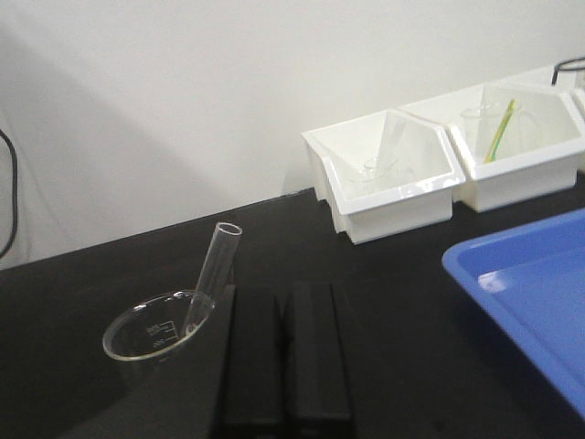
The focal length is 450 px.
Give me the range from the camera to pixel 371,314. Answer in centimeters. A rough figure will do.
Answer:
I'd estimate 43 cm.
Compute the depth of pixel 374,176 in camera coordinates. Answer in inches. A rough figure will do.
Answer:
Depth: 29 in.
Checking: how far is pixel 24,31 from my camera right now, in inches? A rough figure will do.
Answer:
Maybe 27 in.
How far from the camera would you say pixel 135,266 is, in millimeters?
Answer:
Somewhere near 677 mm.
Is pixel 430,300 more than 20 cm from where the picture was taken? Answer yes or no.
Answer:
Yes
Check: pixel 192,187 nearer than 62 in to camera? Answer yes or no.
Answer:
Yes
